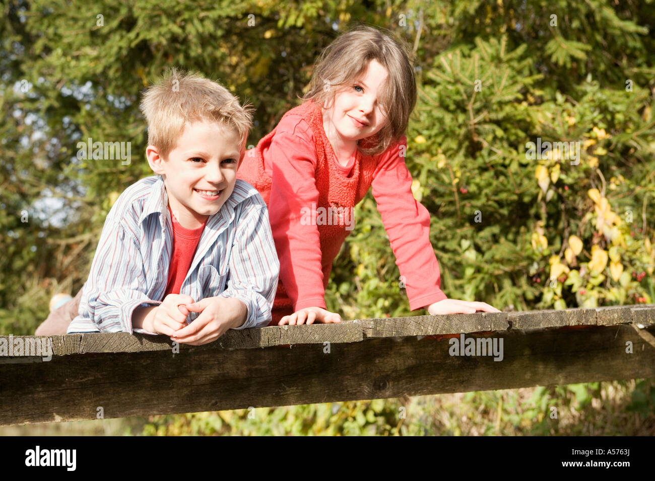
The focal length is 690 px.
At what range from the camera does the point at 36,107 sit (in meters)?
6.20

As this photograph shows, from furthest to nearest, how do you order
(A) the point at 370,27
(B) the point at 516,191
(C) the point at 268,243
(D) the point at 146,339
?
(B) the point at 516,191 > (A) the point at 370,27 > (C) the point at 268,243 > (D) the point at 146,339

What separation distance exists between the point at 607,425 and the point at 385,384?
2905mm

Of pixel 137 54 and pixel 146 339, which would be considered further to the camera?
pixel 137 54

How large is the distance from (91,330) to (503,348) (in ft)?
5.19

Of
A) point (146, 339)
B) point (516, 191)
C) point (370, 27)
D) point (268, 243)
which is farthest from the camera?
point (516, 191)

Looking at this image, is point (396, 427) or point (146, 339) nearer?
point (146, 339)

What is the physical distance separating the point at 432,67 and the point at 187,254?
11.9ft

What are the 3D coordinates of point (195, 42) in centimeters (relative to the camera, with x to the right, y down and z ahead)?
(-93, -140, 482)

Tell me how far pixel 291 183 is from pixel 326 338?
75 cm

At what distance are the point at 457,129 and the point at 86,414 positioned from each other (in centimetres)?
310

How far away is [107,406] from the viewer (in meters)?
2.05

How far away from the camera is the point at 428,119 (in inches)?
175

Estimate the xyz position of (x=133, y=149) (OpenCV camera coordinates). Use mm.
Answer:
(-1520, -713, 5375)

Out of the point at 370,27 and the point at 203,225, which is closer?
the point at 203,225

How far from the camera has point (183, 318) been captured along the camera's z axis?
5.55 ft

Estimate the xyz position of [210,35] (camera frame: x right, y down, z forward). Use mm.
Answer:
(-870, -1525, 5090)

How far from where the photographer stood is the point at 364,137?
8.79 ft

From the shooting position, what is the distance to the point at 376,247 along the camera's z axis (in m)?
4.53

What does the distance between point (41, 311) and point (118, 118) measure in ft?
7.12

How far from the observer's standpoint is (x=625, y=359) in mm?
2971

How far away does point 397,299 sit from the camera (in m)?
4.81

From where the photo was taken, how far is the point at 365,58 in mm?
2605
